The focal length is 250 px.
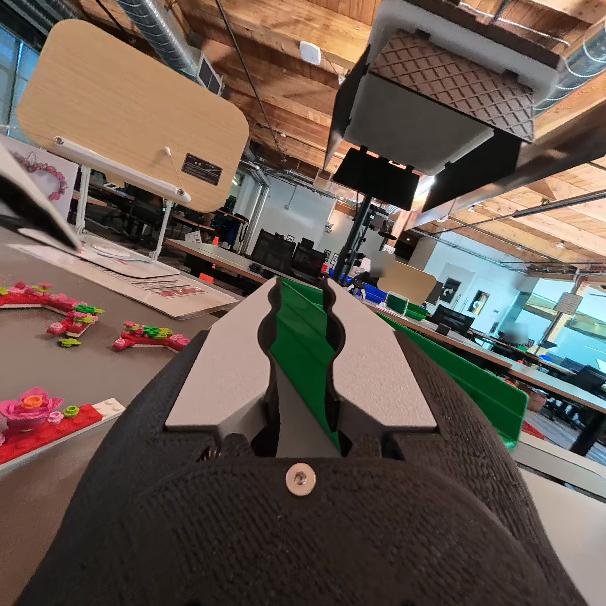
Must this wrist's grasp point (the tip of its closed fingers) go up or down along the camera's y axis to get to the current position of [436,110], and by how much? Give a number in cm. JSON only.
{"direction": "up", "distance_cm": 25.0}

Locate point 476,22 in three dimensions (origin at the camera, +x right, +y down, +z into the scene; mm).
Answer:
(173, -279, 254)

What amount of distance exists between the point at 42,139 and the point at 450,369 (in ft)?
2.413

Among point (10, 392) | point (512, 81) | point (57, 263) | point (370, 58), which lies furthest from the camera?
point (57, 263)

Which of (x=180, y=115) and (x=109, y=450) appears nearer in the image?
(x=109, y=450)

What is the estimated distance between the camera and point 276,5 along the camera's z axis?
283.3 centimetres

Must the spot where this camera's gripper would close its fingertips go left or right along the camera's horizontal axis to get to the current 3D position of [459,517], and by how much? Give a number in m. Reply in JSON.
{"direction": "right", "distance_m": 0.028}

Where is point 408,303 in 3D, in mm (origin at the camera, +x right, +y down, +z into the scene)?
(812, 1, 1957)

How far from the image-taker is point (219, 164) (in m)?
0.520

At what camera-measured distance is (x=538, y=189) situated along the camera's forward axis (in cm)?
398.7

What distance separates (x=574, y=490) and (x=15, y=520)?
26.93 inches

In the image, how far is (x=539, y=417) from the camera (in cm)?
375.8

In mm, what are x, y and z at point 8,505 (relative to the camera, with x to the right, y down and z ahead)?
(-133, 91, 115)

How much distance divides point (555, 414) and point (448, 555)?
20.387ft

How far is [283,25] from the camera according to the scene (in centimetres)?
286.3

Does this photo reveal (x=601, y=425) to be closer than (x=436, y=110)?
No

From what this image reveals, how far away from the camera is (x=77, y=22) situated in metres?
0.437

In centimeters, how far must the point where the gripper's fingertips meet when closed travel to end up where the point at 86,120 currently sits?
56.6

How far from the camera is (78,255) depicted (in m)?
0.427

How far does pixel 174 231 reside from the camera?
4.921 meters

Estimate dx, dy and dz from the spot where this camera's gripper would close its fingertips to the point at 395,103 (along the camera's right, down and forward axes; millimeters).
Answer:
(132, -268, 206)

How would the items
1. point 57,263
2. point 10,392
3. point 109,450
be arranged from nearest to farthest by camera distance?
point 109,450
point 10,392
point 57,263

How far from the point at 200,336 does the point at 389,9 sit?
1.219ft

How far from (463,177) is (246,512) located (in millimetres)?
498

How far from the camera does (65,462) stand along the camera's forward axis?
139mm

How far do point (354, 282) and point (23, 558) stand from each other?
1.817 metres

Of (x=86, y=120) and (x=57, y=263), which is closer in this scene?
(x=57, y=263)
